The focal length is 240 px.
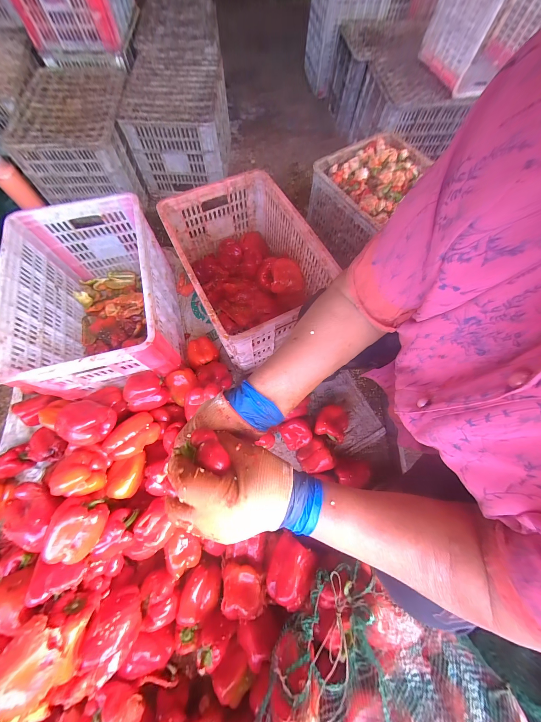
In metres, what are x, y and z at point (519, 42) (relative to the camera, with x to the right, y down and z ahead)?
(1.051, -1.343, 1.019)

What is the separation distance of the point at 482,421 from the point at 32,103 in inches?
59.82

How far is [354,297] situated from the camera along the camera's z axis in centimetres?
28.9

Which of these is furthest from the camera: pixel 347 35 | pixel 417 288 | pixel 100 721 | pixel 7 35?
pixel 347 35

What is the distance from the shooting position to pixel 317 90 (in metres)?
1.382

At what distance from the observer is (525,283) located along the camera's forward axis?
14.9 cm

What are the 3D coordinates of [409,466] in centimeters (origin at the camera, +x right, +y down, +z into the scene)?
(40.7, 30.8, 70.8)

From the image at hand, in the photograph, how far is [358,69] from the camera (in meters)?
1.134

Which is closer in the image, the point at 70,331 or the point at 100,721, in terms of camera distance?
the point at 100,721

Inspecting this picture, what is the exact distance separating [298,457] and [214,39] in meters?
1.588

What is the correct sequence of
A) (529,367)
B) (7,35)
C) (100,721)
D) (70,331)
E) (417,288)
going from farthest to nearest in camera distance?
(7,35) > (70,331) > (100,721) > (417,288) > (529,367)

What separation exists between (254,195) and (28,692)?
4.061 ft

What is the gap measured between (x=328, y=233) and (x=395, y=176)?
258 millimetres

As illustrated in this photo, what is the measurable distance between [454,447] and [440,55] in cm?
160.8

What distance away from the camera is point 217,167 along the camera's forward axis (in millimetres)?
970

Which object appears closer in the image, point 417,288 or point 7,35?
point 417,288

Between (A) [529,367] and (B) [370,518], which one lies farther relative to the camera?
(B) [370,518]

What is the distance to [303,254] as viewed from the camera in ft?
2.464

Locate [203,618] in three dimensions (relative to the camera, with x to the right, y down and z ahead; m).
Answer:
(-0.149, 0.571, 0.535)

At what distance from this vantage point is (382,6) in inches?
48.37

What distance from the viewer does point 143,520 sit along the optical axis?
0.535m

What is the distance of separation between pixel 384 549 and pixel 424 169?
3.718ft

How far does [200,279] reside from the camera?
922 mm
